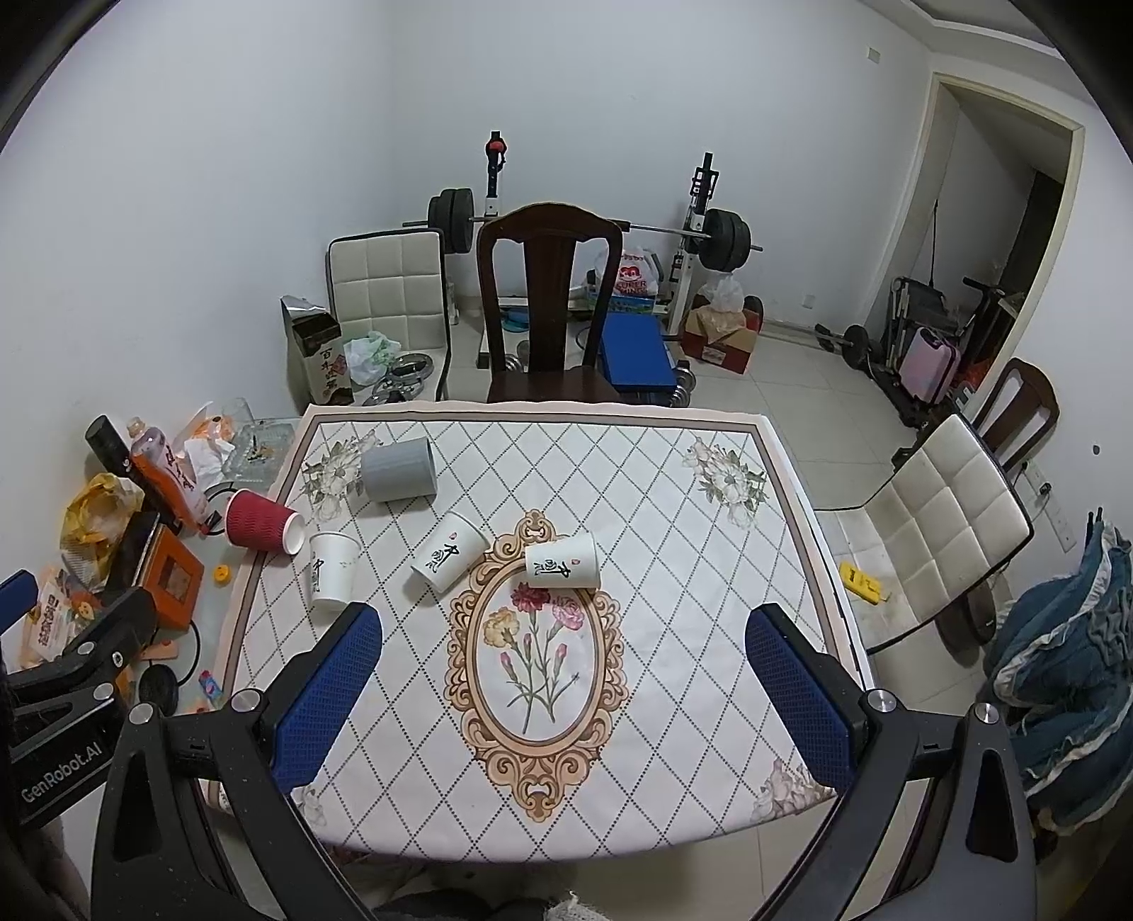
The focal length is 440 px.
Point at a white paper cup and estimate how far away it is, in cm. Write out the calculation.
Location: (556, 564)
Opposite edges: (526, 567), (597, 559)
Size in pixels = √((597 - 526)² + (567 - 559)²) = 71 px
Physical size ≈ 8.7 cm
Depth = focal length · physical size / size in pixels = 440 · 8.7 / 71 = 53.9 cm
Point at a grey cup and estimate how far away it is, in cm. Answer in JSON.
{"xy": [395, 471], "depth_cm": 58.1}
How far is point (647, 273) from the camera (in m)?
2.00
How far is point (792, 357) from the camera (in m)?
2.46
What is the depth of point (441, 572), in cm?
51.4
